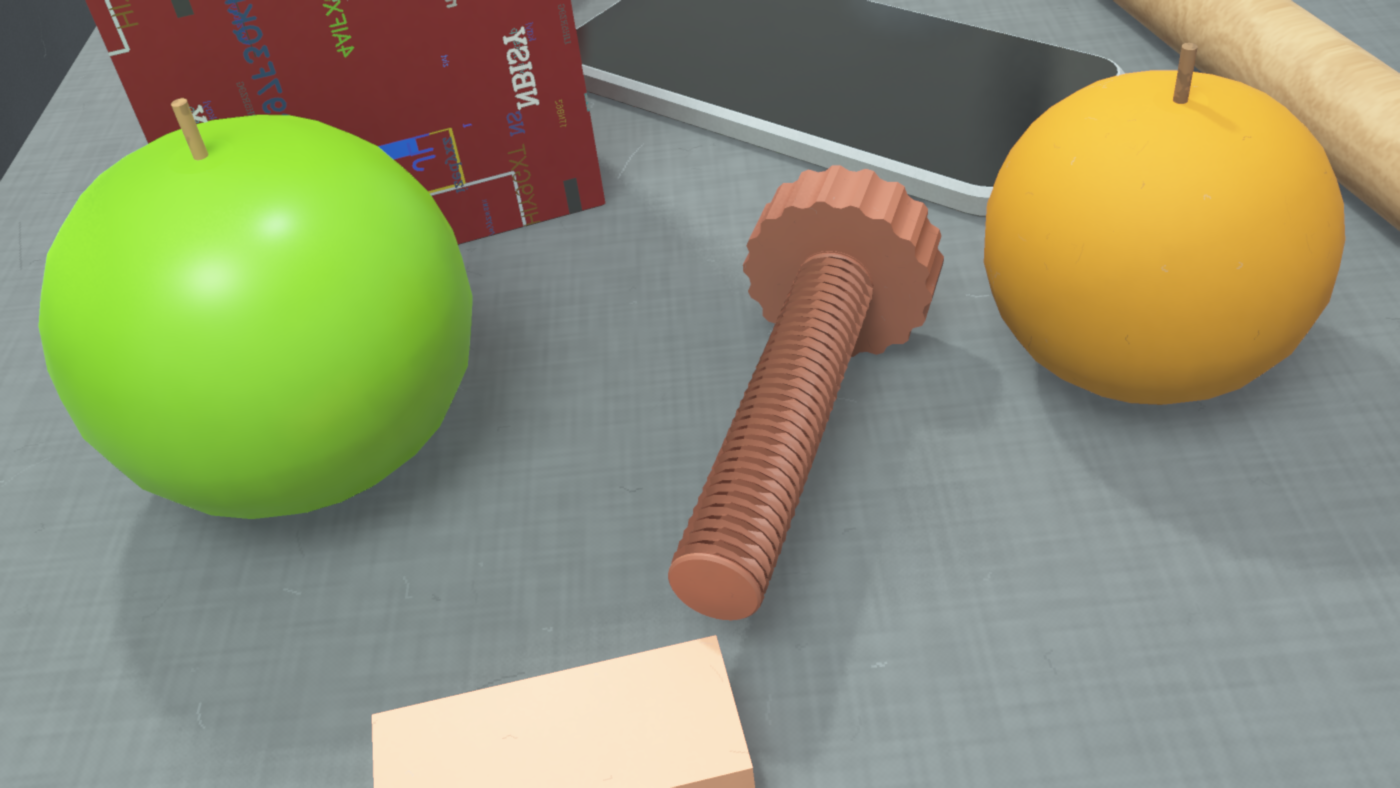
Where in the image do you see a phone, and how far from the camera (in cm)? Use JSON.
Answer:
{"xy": [839, 84], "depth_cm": 33.7}

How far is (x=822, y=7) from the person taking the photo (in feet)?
1.212

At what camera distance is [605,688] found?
0.201m

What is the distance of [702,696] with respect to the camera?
19.8 centimetres

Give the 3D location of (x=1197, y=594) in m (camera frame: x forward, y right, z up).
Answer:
(0.219, 0.083, -0.034)

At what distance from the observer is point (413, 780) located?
0.192m

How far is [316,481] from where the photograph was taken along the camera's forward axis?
8.85 inches

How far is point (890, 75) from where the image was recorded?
0.338 metres

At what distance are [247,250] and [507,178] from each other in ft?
0.348

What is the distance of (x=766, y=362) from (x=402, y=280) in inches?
2.57

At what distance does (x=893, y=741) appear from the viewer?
0.204 m

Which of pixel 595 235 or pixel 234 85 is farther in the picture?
pixel 595 235

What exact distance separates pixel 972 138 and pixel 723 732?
17.5 cm

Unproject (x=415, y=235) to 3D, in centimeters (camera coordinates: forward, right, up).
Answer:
(22.7, -4.9, 2.7)

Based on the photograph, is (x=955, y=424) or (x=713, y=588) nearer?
(x=713, y=588)

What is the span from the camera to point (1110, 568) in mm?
225

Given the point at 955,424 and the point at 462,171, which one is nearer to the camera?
the point at 955,424

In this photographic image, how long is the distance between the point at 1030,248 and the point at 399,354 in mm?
110
